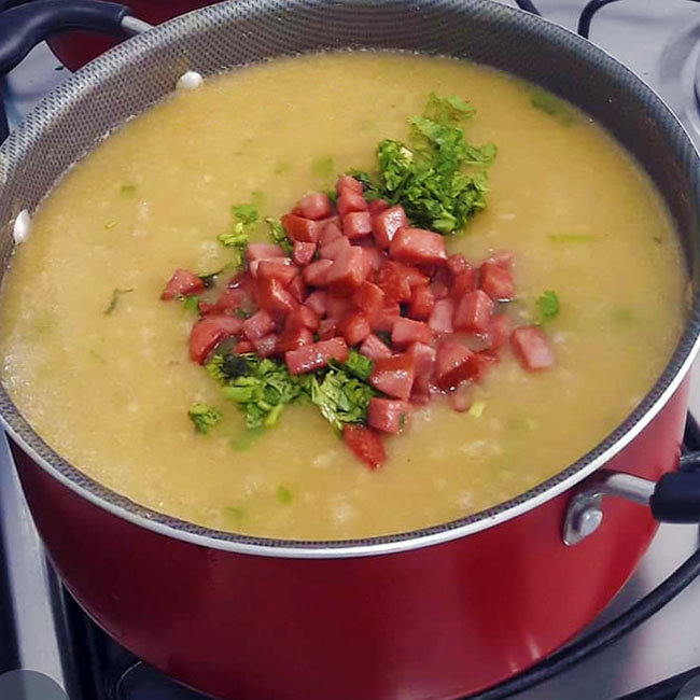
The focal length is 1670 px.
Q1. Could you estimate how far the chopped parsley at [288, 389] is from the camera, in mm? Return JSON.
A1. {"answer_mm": 563}

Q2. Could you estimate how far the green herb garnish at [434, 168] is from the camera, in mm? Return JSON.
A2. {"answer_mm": 637}

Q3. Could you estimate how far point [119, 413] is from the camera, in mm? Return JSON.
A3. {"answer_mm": 570}

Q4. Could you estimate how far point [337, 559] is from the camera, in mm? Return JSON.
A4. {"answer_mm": 475}

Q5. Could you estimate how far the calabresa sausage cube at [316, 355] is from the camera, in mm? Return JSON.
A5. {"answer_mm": 560}

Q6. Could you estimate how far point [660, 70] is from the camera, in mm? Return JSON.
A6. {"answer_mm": 776}

